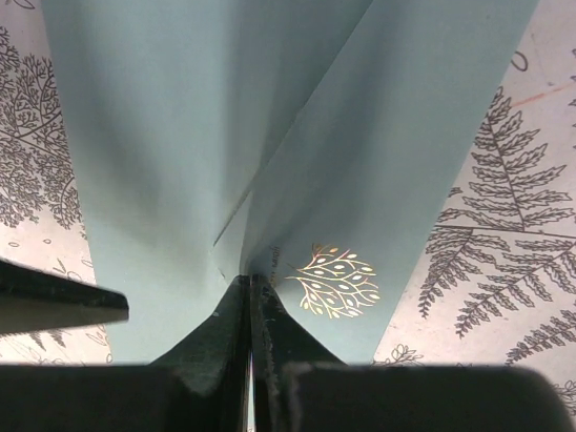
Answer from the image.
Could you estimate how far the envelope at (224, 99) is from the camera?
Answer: That's 11.4 cm.
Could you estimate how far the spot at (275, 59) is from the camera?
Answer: That's 10.4 cm.
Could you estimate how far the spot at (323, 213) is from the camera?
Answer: That's 12.6 cm.
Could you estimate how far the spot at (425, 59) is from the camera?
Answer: That's 9.6 cm.
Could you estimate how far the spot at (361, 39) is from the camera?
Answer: That's 9.7 cm.
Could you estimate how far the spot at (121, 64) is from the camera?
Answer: That's 11.7 cm.
